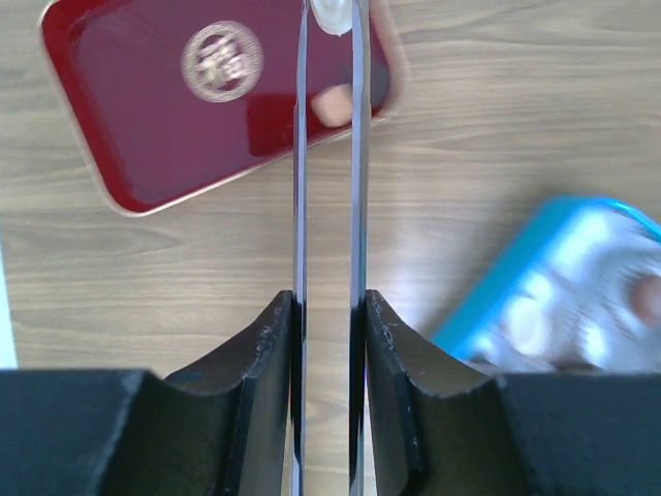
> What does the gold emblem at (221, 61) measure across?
Approx. 61 mm.
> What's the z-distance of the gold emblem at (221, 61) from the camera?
Approx. 297 mm.
